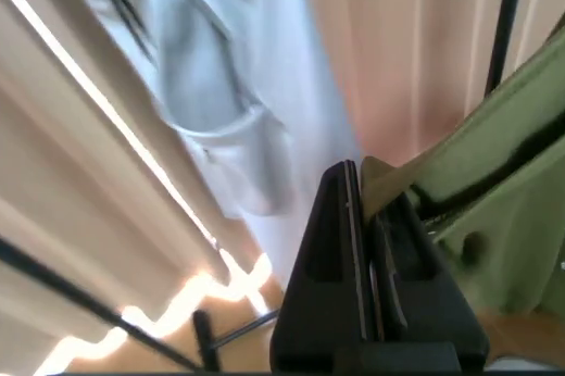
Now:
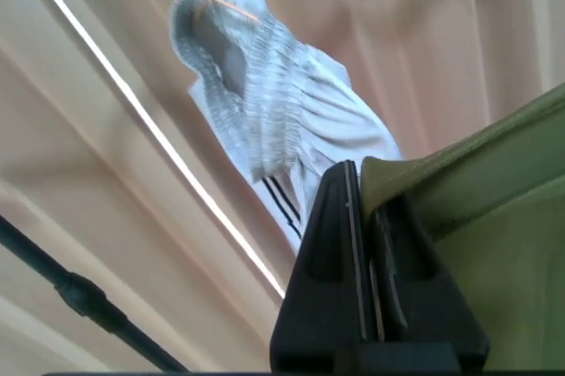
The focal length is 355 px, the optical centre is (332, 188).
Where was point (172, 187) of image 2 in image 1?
[3, 28]
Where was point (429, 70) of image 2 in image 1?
out of view
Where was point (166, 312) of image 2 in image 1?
[21, 200]
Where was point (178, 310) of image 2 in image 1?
[38, 198]
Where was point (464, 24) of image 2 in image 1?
out of view
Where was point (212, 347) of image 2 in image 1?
[88, 243]
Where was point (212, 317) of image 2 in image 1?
[86, 210]
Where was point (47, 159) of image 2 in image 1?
out of view
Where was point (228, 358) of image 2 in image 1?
[110, 256]
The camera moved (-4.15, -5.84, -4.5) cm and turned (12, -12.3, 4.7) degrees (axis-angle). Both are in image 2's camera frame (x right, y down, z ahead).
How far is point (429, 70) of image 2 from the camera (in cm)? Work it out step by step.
Same point in image 1: out of view, so can't triangulate
Depth by eye ≈ 59.2 cm
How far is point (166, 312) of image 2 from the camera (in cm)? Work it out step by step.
Same point in image 1: (21, 200)
Lens distortion: too large to triangulate
Depth by eye ≈ 65.9 cm
